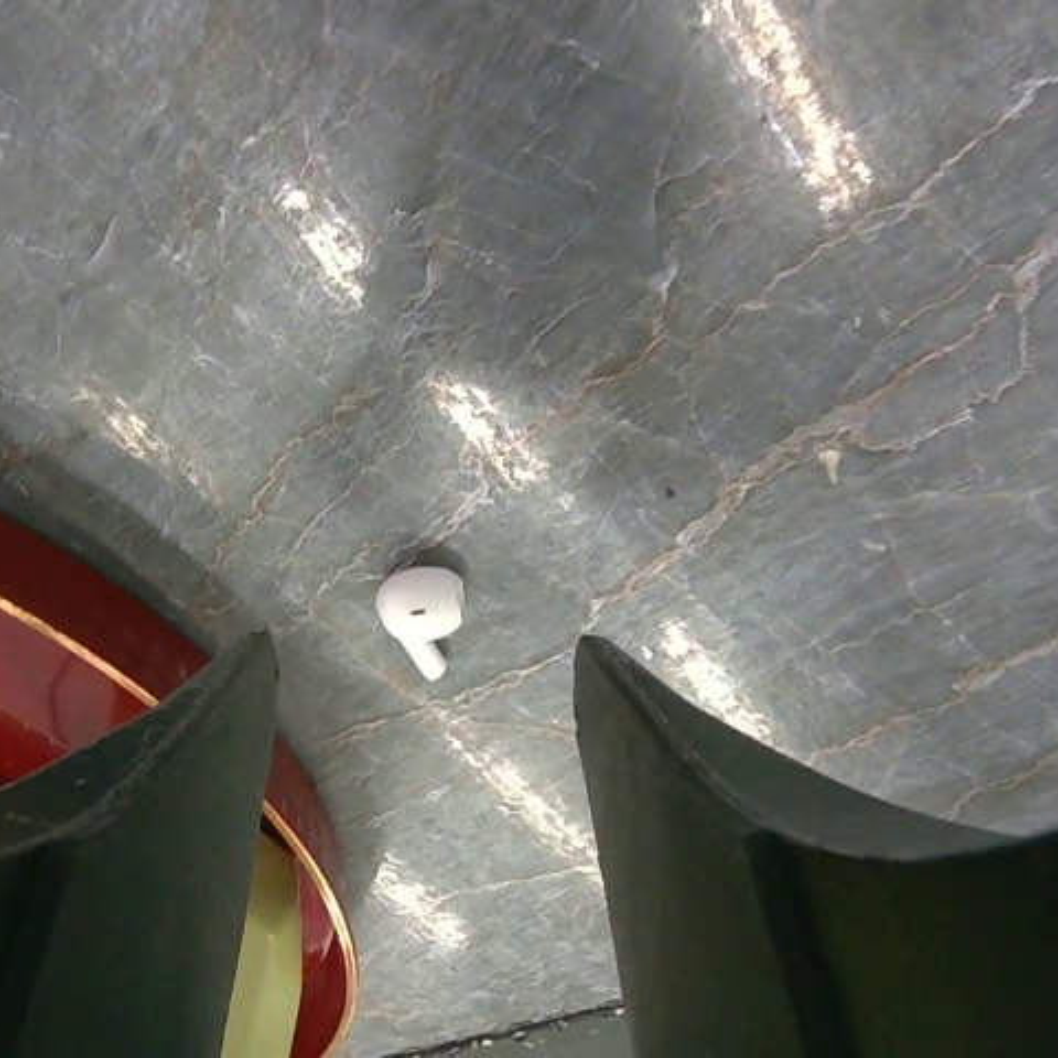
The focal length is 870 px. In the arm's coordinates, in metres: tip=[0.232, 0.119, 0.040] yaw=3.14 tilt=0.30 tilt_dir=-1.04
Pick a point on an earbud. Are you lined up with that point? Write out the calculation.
Earbud: at (424, 596)
Spot straight below the gripper: (451, 542)
Gap right in the image ≈ -0.004 m
Gap up in the image ≈ -0.007 m
Image right, in the arm's axes = (cos(yaw), sin(yaw)) = (cos(3.14), sin(3.14)) = (-1.000, 0.002)
Image up, in the arm's axes = (-sin(yaw), cos(yaw)) = (-0.002, -1.000)
Move = gap right × image right + gap up × image up = -0.004 × (-1.000, 0.002) + (-0.007) × (-0.002, -1.000) = (0.004, 0.007) m
Target = tip + move = (0.232, 0.119) + (0.004, 0.007) = (0.236, 0.126) m
Length of the move = √(0.004² + 0.007²) = 0.008 m
Lined up (within 0.02 m)? 0.008 < 0.02, so yes
